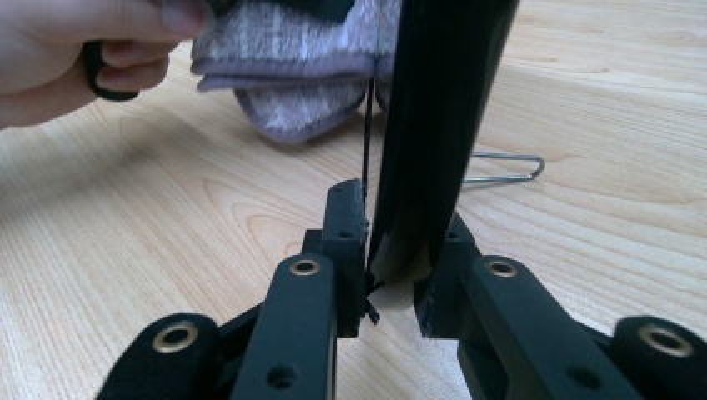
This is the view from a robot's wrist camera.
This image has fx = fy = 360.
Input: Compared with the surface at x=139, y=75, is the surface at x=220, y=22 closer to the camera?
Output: yes
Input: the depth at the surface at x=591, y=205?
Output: about 6.2 inches
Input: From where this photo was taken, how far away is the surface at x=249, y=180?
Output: about 7.9 inches
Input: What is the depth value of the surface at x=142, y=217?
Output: about 7.6 inches
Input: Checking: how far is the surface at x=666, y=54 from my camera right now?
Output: about 9.3 inches
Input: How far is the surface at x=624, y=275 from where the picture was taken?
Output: about 5.2 inches
